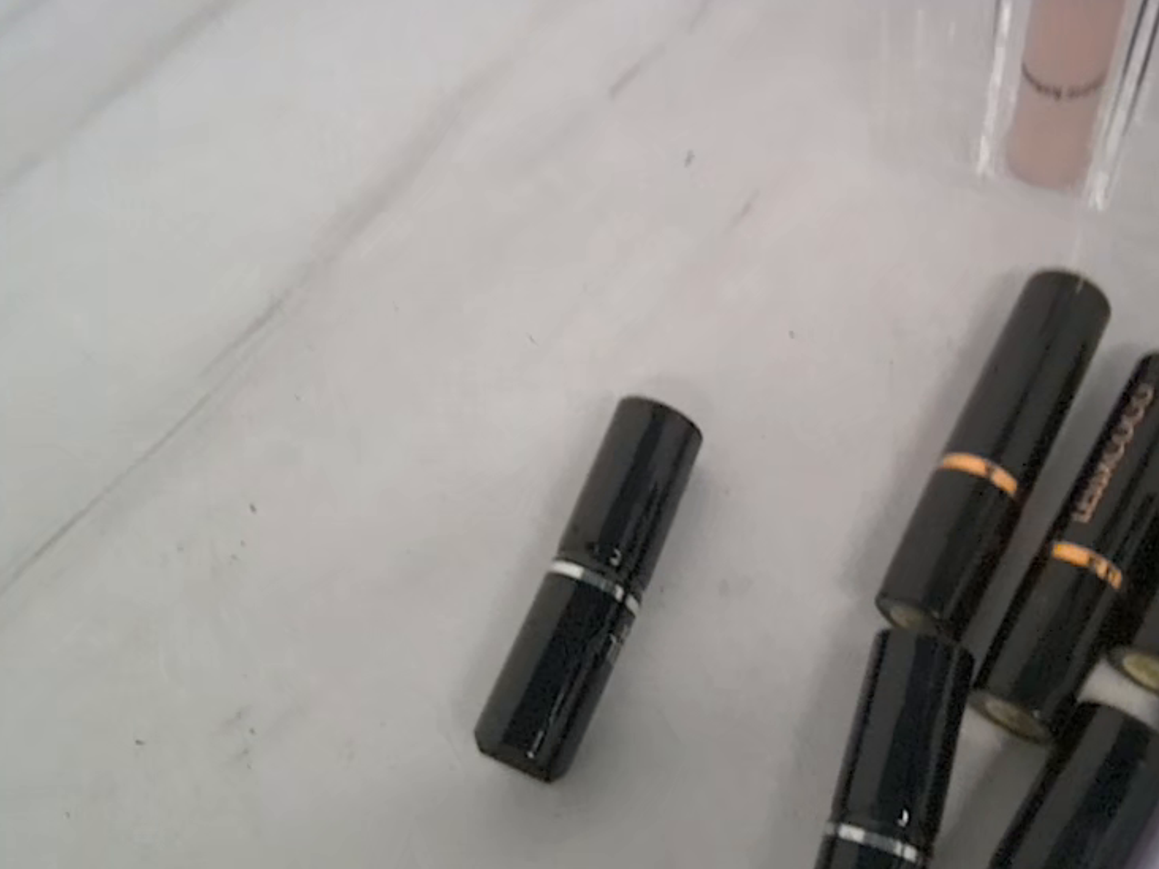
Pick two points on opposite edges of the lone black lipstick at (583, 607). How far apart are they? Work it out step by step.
Actual size ≈ 7.5 cm
Opposite edges: (513, 768), (671, 409)
Size in the image = √((671 - 513)² + (768 - 409)²) = 392 px
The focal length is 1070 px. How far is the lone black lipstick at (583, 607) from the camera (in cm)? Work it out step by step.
Depth = focal length × actual size / size in the image = 1070 × 7.5 / 392 = 20.5 cm
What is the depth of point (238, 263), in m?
0.264
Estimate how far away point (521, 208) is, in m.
0.261
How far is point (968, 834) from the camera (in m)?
0.201
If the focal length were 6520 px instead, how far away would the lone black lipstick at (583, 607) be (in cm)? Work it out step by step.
Depth = focal length × actual size / size in the image = 6520 × 7.5 / 392 = 124.7 cm
